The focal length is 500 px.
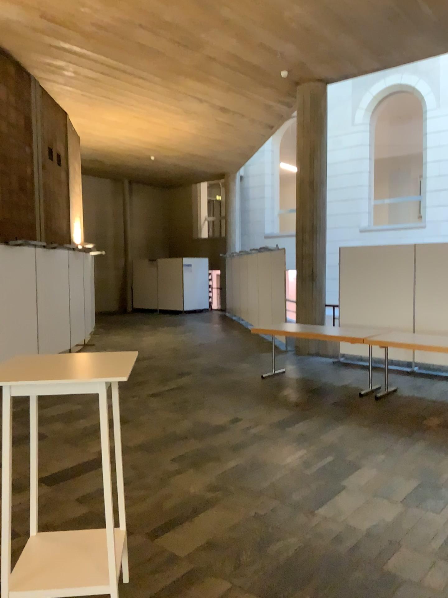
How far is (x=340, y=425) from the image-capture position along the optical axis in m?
4.90

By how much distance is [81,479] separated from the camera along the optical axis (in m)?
3.72

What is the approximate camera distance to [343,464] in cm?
395

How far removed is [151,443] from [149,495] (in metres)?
1.01

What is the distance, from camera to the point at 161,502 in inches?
132

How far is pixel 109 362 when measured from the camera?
224 cm

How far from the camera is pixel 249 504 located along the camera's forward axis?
3320 mm

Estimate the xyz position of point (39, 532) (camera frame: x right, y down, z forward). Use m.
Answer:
(-1.00, 1.31, 2.72)

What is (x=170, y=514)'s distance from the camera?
126 inches

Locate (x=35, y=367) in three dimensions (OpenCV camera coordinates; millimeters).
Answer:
(-812, 320, 2150)

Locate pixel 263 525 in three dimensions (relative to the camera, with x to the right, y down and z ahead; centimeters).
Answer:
(25, 143, 306)

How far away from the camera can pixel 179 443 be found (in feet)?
14.6

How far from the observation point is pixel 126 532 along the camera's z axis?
117 inches

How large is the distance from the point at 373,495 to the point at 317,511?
1.59ft
